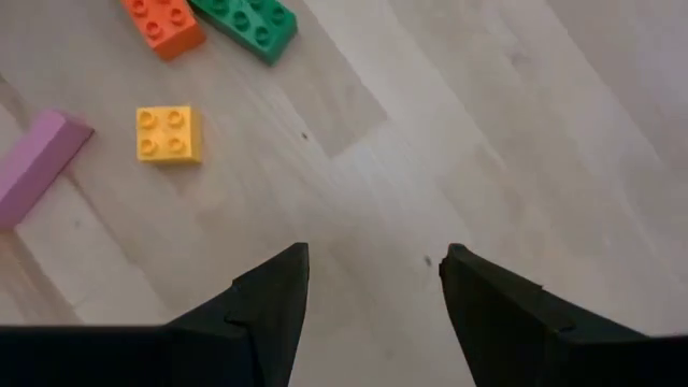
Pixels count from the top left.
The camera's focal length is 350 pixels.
Q1. To centre the orange block at [168, 26] by trimming the frame, which side should I trim, right or left?
A1. Right

Q2. If you stood where the camera is, facing the same way, which way, left or right, would you turn your head to look straight at the yellow brick at [168, 124]?
A2. Left

Q3. Looking through the wrist camera, on which side of the gripper would you not find the green block at [256, 22]: right or left?
A3. Right

